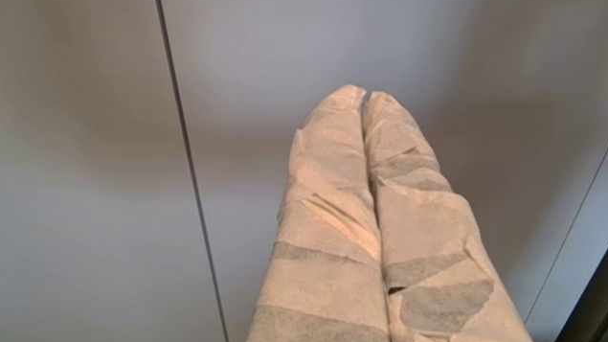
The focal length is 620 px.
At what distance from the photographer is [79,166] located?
0.633 m

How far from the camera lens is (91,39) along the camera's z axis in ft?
1.713

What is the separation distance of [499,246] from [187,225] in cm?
39.9

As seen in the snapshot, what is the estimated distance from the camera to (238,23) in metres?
0.525

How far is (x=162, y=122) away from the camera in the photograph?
0.600 metres

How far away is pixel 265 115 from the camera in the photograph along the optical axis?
0.606m

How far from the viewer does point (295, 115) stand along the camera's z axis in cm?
60.8

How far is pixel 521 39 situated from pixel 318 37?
0.618 ft

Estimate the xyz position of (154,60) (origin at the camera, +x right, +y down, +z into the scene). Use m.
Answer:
(-0.132, -0.098, 0.545)

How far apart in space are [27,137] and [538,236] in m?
0.615

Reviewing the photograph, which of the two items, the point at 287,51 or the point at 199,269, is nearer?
the point at 287,51

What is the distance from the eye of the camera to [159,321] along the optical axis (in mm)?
876

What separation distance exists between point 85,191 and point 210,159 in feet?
0.459

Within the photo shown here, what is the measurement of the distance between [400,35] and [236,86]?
0.156 meters

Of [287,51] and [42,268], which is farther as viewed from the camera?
[42,268]

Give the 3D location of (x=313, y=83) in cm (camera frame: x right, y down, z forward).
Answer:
(0.8, -8.2, 58.0)

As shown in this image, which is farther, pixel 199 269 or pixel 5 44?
pixel 199 269

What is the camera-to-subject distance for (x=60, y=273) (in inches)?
30.15

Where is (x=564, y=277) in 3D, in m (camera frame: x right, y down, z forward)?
(0.369, 0.150, 0.886)

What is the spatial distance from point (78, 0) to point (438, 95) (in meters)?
0.338

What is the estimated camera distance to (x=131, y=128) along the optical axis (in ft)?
1.977
